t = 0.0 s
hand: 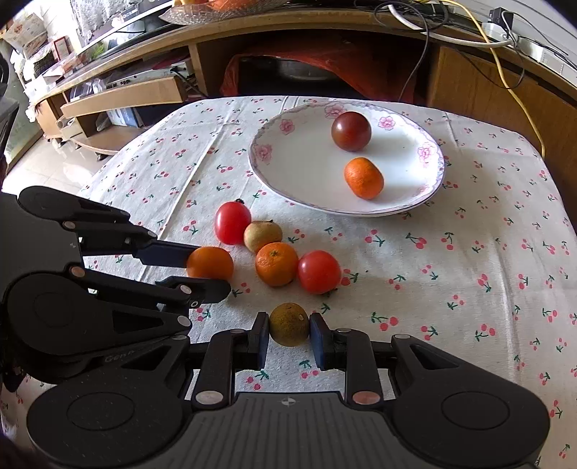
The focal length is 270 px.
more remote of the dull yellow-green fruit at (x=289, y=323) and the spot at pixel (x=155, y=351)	dull yellow-green fruit at (x=289, y=323)
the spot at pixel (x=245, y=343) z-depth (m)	0.100
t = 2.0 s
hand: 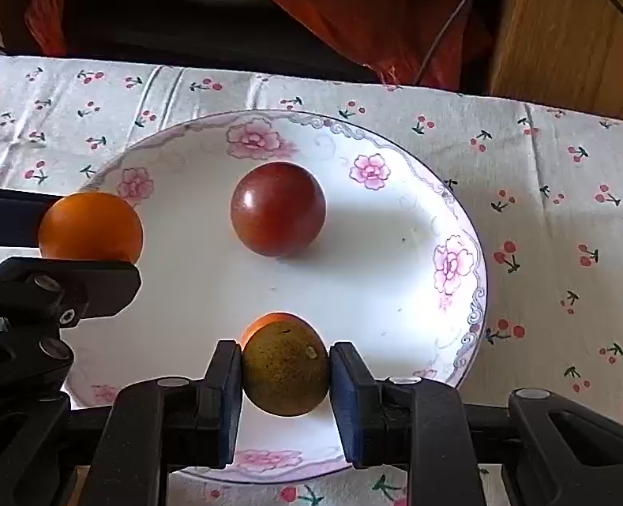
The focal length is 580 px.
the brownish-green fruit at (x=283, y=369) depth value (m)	0.137
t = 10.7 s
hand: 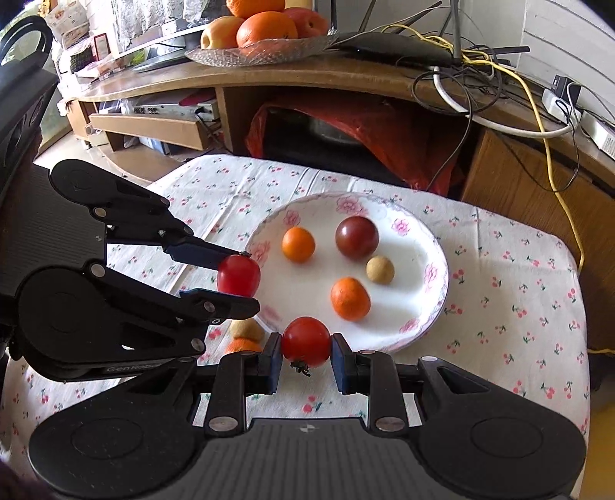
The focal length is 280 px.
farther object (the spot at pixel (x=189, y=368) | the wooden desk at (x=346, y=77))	wooden desk at (x=346, y=77)
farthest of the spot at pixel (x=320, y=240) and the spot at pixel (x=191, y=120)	spot at pixel (x=191, y=120)
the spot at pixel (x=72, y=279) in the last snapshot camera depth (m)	0.088
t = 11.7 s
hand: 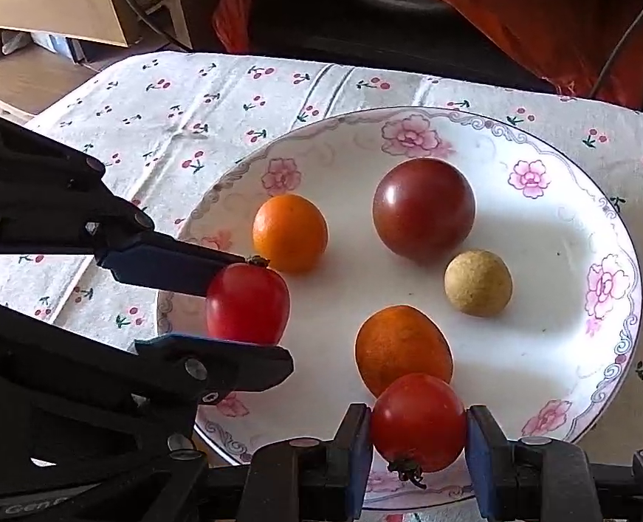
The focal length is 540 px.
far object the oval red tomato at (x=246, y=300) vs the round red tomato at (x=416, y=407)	oval red tomato
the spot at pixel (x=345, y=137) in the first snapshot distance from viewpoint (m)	0.242
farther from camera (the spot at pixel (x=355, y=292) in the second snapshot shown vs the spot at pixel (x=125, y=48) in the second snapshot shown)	spot at pixel (x=125, y=48) in the second snapshot shown
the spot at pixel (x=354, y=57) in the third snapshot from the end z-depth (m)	0.395
